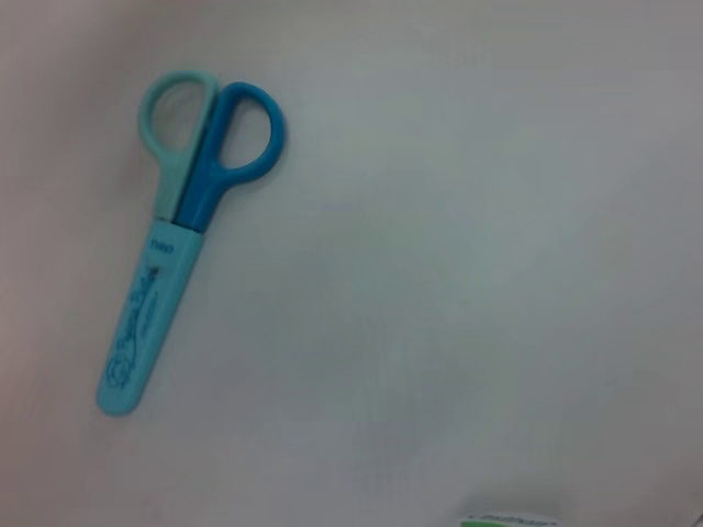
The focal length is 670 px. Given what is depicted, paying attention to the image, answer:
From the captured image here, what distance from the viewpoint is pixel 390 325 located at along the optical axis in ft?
0.717

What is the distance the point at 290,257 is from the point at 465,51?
0.297 ft

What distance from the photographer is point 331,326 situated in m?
0.223

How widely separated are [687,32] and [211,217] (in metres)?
0.165

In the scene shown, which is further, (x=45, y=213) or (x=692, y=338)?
(x=45, y=213)

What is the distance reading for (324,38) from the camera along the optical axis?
0.771 ft

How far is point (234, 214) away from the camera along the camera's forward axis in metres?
0.234

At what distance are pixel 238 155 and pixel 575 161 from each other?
0.369ft

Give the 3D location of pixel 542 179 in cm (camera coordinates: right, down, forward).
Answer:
(6.3, -2.8, 21.4)

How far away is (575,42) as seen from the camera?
217 mm

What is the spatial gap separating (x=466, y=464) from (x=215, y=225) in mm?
116

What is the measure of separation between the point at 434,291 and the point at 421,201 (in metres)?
0.030

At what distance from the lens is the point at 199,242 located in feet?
0.759

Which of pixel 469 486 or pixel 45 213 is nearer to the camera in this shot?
pixel 469 486

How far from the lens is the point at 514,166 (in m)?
0.216

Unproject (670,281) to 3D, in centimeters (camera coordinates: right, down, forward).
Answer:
(9.8, 0.5, 20.3)

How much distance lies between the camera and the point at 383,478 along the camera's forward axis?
8.40 inches

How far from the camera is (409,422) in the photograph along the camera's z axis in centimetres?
21.4

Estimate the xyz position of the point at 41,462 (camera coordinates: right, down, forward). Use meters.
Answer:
(-0.107, 0.069, 0.238)

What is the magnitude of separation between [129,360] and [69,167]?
78mm

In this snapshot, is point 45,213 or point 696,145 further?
point 45,213
